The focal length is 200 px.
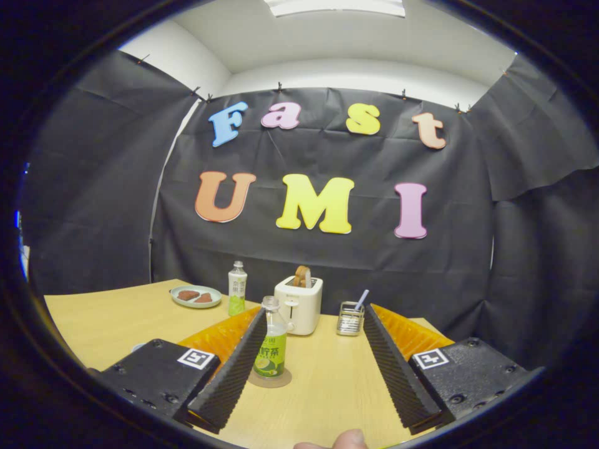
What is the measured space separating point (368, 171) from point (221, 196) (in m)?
0.670

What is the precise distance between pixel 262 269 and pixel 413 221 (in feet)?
2.119

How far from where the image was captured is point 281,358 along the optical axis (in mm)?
273

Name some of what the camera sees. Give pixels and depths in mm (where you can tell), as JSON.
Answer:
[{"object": "juice bottle", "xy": [271, 340], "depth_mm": 266}, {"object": "coaster", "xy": [270, 378]}, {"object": "white toaster", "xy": [299, 304], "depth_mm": 470}, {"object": "plate", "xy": [195, 297], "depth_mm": 594}, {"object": "small wire holder", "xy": [350, 318]}, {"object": "pale wooden tabletop", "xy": [337, 393]}]

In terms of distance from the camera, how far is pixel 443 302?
60.5 cm

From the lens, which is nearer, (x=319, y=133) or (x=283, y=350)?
(x=283, y=350)

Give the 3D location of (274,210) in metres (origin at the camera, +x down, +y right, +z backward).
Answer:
(-0.067, -0.103, -0.833)

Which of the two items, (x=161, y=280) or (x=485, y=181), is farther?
(x=161, y=280)

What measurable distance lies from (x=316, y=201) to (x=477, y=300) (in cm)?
88.1

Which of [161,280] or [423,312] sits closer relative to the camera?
[423,312]

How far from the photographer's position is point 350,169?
2.662ft

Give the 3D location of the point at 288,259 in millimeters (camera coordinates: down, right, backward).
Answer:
(159, -44, -783)

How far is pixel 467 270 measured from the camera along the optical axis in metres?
0.587

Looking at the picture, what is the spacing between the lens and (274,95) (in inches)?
37.87

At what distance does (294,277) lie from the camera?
664mm

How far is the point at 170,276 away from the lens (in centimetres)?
87.3

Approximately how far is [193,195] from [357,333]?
0.985 meters

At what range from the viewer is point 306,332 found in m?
0.453
